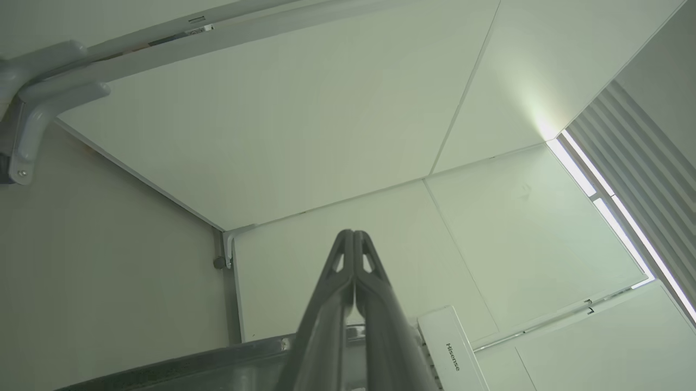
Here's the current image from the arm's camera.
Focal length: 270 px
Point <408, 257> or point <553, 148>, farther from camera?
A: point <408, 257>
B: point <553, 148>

B

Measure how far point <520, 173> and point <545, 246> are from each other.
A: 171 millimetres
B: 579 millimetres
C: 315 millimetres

C

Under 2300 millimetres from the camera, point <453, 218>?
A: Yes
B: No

A

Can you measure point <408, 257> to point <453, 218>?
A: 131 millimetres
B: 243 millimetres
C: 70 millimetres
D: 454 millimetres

B

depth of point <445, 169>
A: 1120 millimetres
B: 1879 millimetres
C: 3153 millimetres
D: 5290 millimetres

A

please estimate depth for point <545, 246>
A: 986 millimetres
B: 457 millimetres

A

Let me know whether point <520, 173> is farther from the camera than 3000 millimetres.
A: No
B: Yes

A

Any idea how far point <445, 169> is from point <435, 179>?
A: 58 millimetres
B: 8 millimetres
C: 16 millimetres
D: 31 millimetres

A

